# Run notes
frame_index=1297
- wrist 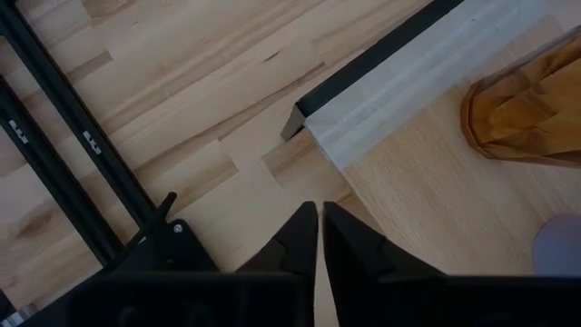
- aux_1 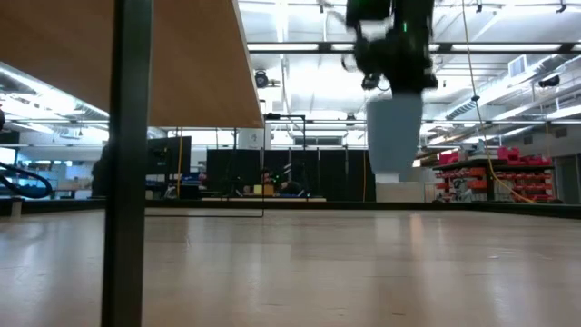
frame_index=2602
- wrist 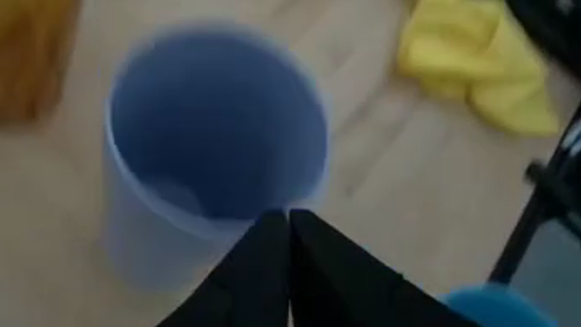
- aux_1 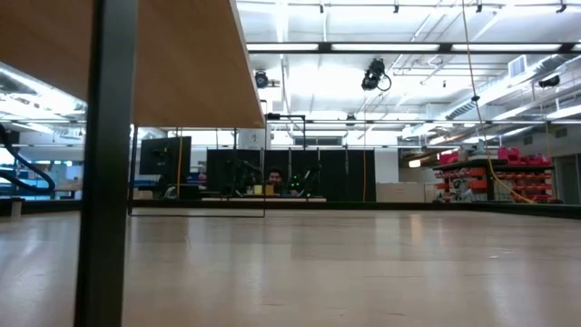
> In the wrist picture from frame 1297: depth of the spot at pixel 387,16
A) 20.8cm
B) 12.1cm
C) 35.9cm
C
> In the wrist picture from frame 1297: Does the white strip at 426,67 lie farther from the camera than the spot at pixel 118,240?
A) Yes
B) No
B
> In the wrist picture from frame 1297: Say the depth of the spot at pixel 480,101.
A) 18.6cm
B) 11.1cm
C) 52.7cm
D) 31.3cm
A
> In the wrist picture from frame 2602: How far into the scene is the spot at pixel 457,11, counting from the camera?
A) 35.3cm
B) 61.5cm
B
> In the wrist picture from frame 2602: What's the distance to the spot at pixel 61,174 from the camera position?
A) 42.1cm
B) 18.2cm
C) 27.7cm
C
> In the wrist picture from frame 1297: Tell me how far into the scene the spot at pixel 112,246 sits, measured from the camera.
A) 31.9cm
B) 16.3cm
A
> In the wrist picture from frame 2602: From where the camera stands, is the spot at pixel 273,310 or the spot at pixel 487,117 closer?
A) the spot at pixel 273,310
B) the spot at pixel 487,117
A
